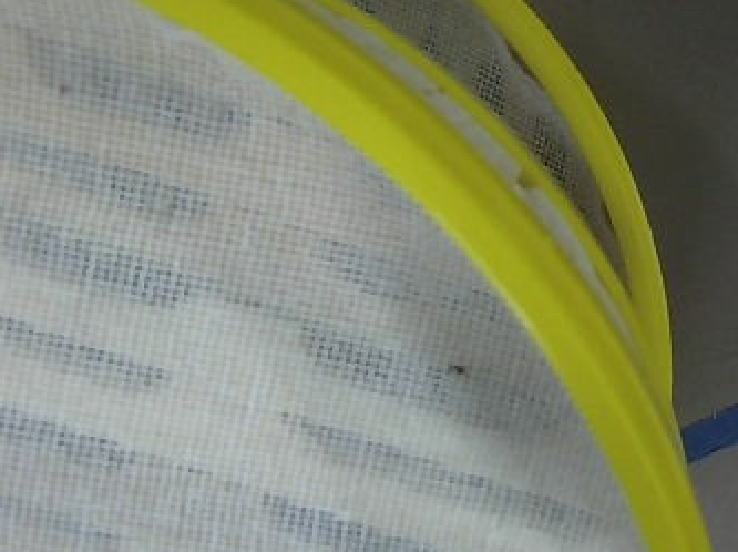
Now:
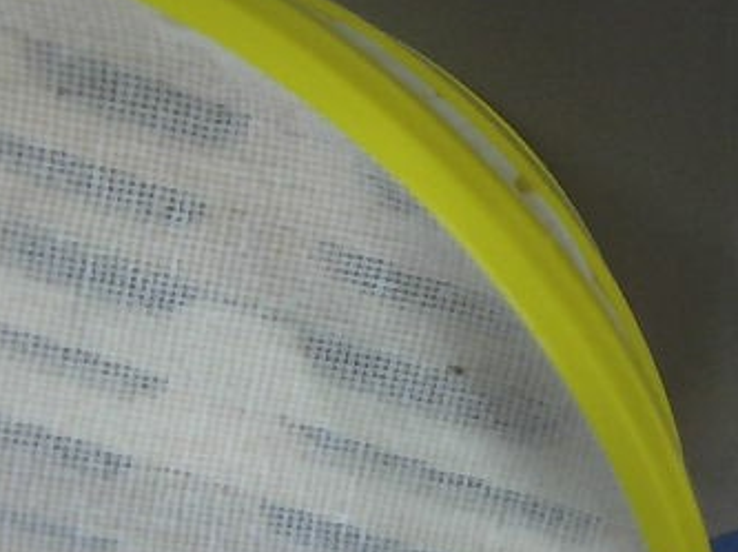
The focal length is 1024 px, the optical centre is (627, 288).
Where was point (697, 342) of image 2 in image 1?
out of view
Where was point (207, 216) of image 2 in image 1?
moved
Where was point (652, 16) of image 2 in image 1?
out of view
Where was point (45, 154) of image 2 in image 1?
moved
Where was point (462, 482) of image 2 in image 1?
moved
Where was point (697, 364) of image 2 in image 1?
out of view
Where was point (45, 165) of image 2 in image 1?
moved
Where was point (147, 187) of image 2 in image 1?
moved
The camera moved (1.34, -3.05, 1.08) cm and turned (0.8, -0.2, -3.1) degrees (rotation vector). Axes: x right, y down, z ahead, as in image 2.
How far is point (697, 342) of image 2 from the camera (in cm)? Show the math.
In image 1: out of view, so can't triangulate
Depth ≈ 25.2 cm
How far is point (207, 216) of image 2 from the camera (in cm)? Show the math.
In image 1: it moved, so can't triangulate
Depth ≈ 15.3 cm
